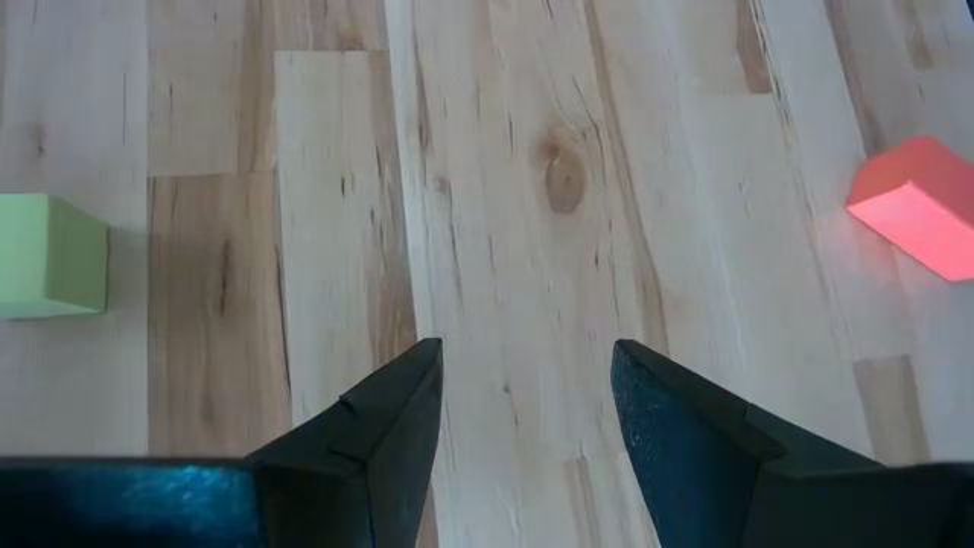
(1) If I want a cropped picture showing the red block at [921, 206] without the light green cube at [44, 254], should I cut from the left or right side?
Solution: Left
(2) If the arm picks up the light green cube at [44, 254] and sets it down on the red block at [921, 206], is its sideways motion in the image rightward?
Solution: Yes
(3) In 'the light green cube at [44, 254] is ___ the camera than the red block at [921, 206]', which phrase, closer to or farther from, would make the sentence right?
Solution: Closer to
